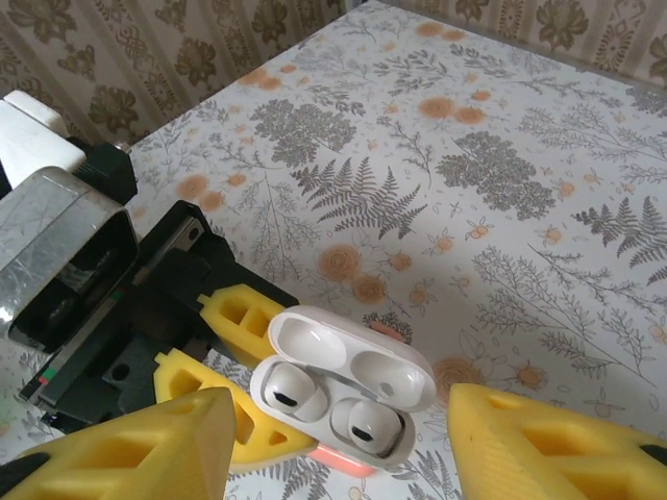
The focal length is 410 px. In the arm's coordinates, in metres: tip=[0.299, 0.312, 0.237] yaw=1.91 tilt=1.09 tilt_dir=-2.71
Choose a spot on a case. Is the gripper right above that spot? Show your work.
Case: at (348, 358)
Where the gripper would land: (364, 444)
Error right in the image ≈ -0.003 m
Error up in the image ≈ 0.025 m
Image right, in the arm's axes = (cos(yaw), sin(yaw)) = (cos(1.91), sin(1.91)) = (-0.333, 0.943)
Image up, in the arm's axes = (-sin(yaw), cos(yaw)) = (-0.943, -0.333)
Move = error right × image right + error up × image up = -0.003 × (-0.333, 0.943) + 0.025 × (-0.943, -0.333) = (-0.023, -0.011) m
Target = tip + move = (0.299, 0.312) + (-0.023, -0.011) = (0.276, 0.301) m
Distance to move = √((-0.023)² + (-0.011)²) = 0.025 m
Lined up (within 0.02 m)? 0.025 ≥ 0.02, so no
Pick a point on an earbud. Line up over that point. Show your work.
Earbud: at (293, 393)
Where the gripper would land: (364, 444)
Error right in the image ≈ -0.021 m
Error up in the image ≈ 0.015 m
Image right, in the arm's axes = (cos(yaw), sin(yaw)) = (cos(1.91), sin(1.91)) = (-0.333, 0.943)
Image up, in the arm's axes = (-sin(yaw), cos(yaw)) = (-0.943, -0.333)
Move = error right × image right + error up × image up = -0.021 × (-0.333, 0.943) + 0.015 × (-0.943, -0.333) = (-0.007, -0.025) m
Target = tip + move = (0.299, 0.312) + (-0.007, -0.025) = (0.292, 0.287) m
Distance to move = √((-0.007)² + (-0.025)²) = 0.026 m
Already lined up (within 0.02 m)? 0.026 ≥ 0.02, so no
